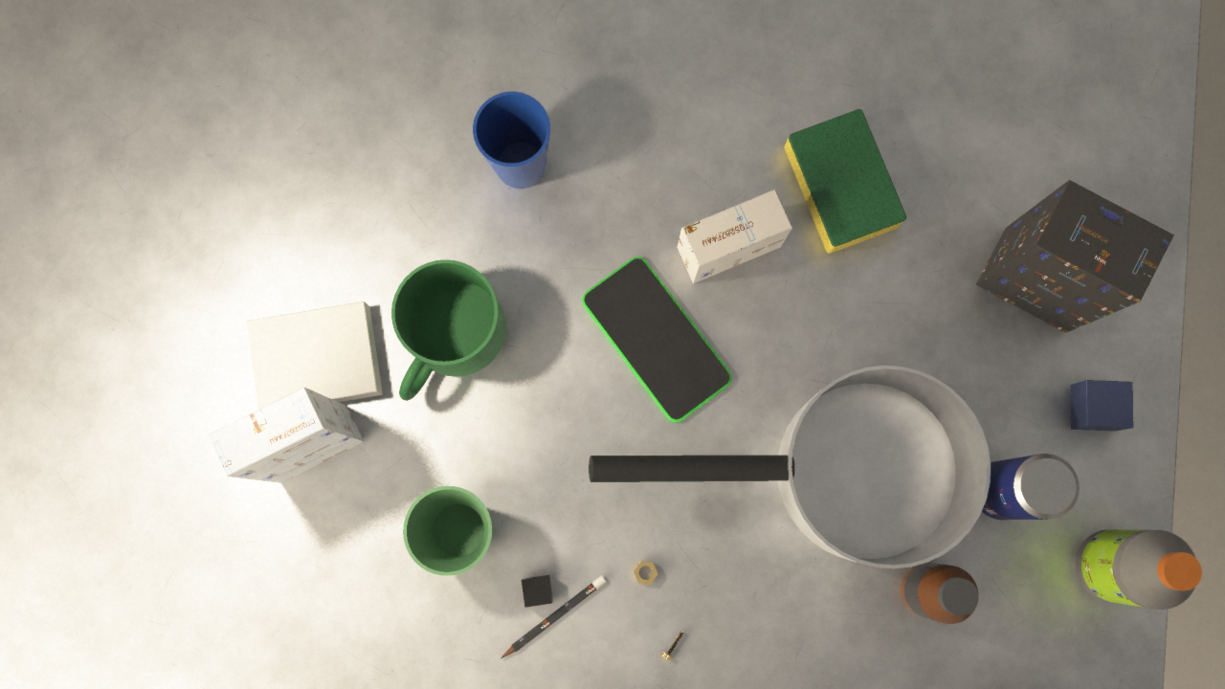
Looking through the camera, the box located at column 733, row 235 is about 1.136 meters away.
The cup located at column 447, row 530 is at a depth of 1.179 meters.
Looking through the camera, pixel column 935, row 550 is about 1.104 meters away.
